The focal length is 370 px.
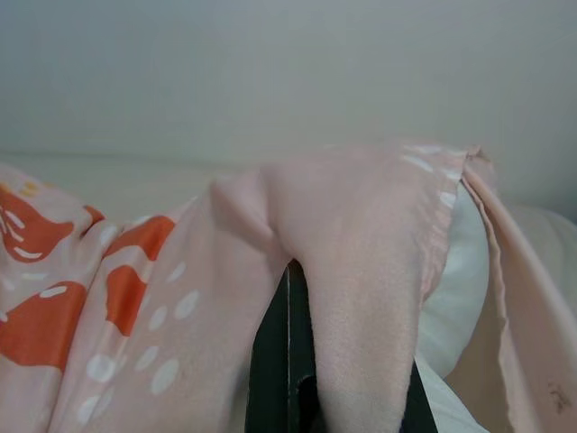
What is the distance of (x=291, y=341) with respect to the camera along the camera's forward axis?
6.8 centimetres

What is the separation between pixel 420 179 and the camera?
0.136 m

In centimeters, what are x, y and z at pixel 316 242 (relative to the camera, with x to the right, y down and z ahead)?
(0.7, 0.8, 9.2)

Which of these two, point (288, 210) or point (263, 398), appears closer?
point (263, 398)

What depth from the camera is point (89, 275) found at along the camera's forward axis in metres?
0.247

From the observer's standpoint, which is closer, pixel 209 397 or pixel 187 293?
pixel 209 397

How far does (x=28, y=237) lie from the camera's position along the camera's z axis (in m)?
0.278

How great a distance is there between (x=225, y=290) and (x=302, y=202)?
44 mm

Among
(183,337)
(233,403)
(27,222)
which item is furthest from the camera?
(27,222)

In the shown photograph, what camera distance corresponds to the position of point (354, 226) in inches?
3.76

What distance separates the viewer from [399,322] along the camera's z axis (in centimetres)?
7.1

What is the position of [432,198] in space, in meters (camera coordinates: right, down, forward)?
(0.050, -0.004, 0.128)

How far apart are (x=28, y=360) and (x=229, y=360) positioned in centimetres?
16.4

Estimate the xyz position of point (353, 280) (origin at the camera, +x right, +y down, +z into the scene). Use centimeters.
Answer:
(1.4, 1.5, 7.8)

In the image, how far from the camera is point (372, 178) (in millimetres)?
129

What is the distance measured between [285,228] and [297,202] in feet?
0.047

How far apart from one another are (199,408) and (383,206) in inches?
2.97

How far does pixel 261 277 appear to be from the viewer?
11.9 centimetres

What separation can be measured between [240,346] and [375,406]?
0.050m

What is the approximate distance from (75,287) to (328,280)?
0.217 m

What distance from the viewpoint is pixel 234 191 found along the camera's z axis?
0.555ft

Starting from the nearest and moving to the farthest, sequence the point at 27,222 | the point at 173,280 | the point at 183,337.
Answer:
1. the point at 183,337
2. the point at 173,280
3. the point at 27,222

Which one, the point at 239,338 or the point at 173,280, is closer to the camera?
the point at 239,338
